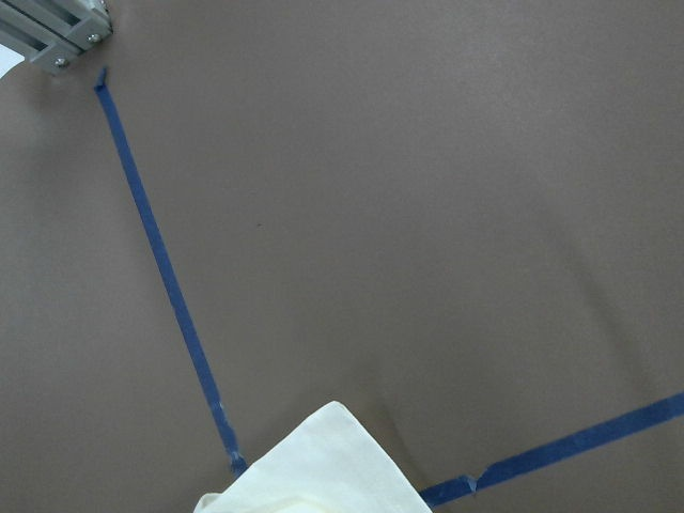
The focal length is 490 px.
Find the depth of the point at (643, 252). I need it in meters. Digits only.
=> 0.251
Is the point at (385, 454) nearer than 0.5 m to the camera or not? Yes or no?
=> Yes
